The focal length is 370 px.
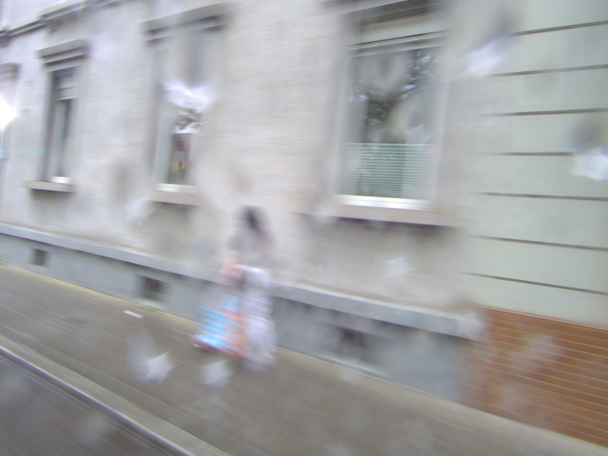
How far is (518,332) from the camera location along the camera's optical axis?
3.16 m

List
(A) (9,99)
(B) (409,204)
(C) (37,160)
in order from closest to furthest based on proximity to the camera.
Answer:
(B) (409,204) < (C) (37,160) < (A) (9,99)

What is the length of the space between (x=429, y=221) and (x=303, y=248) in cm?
140

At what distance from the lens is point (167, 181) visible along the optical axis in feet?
19.7

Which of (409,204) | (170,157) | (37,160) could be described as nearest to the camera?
(409,204)

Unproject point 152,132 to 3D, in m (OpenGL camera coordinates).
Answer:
(-2.31, 1.39, -5.65)

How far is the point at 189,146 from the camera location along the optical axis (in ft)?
26.8

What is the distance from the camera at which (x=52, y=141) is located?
729cm

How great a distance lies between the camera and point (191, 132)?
8.12m

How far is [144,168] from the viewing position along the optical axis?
18.5 feet

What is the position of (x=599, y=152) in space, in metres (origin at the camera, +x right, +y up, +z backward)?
(2.37, 0.58, -3.11)

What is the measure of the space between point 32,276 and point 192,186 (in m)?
3.44

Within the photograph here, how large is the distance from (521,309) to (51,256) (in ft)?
23.8

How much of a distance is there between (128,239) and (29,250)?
283 centimetres

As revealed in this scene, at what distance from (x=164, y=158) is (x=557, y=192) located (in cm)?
510

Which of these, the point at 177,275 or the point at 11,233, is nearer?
the point at 177,275

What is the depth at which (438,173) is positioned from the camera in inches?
144

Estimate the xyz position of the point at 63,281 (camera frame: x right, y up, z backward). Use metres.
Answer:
(-4.17, -0.89, -6.34)

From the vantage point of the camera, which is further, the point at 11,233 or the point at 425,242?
the point at 11,233

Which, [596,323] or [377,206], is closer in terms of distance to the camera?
[596,323]

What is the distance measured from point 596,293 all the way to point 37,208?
8479mm

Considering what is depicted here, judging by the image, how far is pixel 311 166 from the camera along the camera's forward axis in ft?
14.2

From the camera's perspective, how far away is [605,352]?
291cm
